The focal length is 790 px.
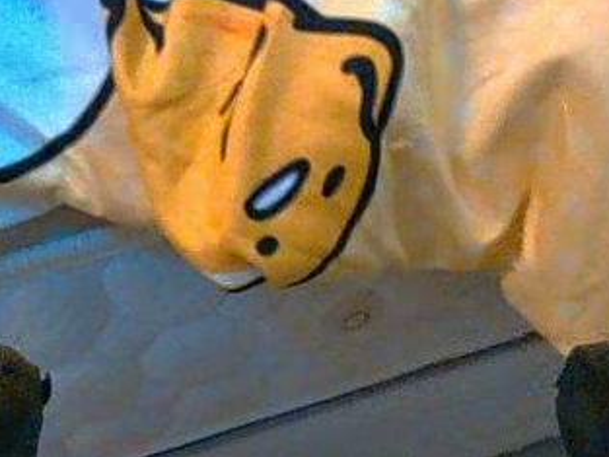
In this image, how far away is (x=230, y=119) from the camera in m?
0.292

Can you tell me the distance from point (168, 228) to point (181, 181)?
0.018 meters

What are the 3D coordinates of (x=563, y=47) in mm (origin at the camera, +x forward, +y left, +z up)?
(313, -97, 68)

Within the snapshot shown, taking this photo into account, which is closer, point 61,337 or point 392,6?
point 392,6

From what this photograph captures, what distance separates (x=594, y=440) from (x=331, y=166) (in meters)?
0.208

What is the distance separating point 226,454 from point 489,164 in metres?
0.311

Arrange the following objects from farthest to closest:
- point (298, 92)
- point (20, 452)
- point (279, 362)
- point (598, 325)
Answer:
point (279, 362), point (598, 325), point (298, 92), point (20, 452)

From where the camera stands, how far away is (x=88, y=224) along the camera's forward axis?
348 millimetres

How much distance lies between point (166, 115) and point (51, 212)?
0.078 metres

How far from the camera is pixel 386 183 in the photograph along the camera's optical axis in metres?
0.311

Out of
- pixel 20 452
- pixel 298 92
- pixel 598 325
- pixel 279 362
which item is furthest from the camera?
pixel 279 362

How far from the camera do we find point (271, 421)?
528 mm

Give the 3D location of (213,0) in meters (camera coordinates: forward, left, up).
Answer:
(0.303, 0.035, 0.085)

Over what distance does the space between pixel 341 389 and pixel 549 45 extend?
0.922ft

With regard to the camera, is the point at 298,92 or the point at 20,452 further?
the point at 298,92

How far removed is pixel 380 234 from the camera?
0.324 meters

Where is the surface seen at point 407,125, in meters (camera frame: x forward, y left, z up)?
(0.304, -0.038, 0.038)

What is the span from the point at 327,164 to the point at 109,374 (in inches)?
7.69

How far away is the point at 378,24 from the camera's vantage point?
0.958 feet

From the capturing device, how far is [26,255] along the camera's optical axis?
0.346 meters

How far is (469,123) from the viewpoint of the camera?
1.067 feet

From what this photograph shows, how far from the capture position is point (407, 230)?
0.334 metres

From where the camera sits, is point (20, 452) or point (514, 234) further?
point (514, 234)
